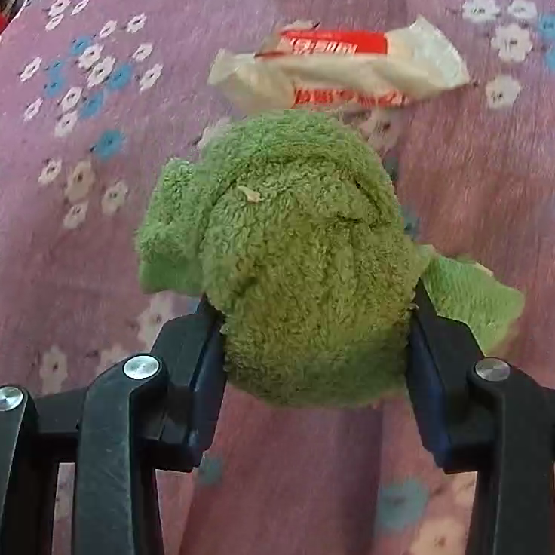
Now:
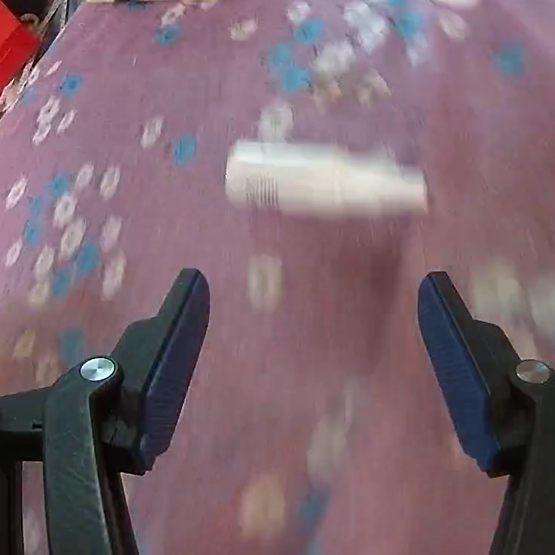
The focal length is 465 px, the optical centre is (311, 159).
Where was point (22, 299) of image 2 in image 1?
[45, 138]
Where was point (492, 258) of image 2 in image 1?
out of view
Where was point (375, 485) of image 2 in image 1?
[435, 139]
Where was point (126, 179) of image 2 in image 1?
[152, 17]
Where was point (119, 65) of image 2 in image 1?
out of view
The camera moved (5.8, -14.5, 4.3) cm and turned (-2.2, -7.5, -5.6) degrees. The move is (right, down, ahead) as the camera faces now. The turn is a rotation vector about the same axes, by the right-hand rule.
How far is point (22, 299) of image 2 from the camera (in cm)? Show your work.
In image 1: (45, 138)
Lens distortion: too large to triangulate
Estimated depth ≈ 27.5 cm
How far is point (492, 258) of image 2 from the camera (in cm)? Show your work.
In image 1: out of view, so can't triangulate
Estimated depth ≈ 19.5 cm
